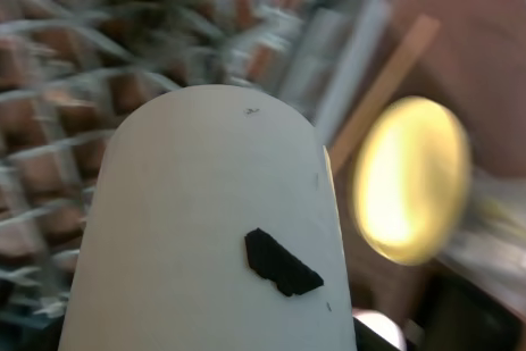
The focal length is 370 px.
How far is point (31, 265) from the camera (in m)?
0.261
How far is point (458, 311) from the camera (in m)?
0.518
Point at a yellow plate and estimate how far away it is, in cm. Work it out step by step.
Position in the image: (412, 164)
Opposite edges: (392, 259), (431, 101)
Size in the image = √((431 − 392)² + (259 − 101)²) = 163 px
Physical size ≈ 18.6 cm
Depth = focal length × physical size / size in the image = 370 × 18.6 / 163 = 42.2 cm
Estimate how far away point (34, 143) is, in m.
0.254
